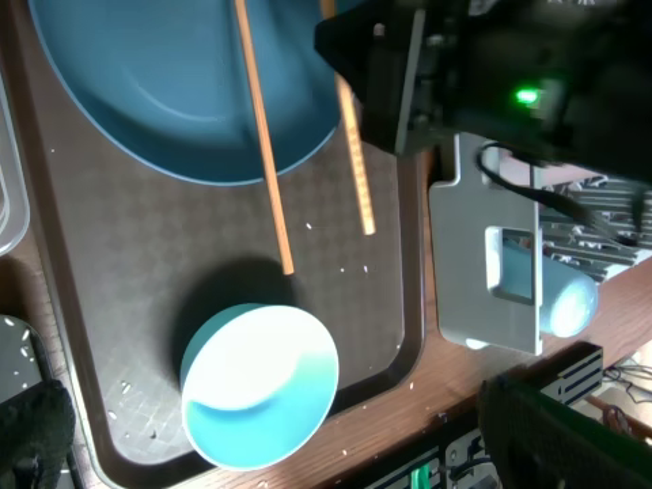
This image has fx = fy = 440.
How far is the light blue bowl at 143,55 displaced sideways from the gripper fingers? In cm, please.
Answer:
left 8.0 centimetres
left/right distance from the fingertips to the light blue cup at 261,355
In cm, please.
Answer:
left 0.8 centimetres
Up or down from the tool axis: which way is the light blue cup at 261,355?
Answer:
down
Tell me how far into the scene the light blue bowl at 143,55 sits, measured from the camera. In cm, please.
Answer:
27.5 centimetres
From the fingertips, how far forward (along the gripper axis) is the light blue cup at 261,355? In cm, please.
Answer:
20.3 centimetres
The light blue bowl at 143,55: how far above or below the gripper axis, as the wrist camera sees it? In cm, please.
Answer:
up 5.8 centimetres
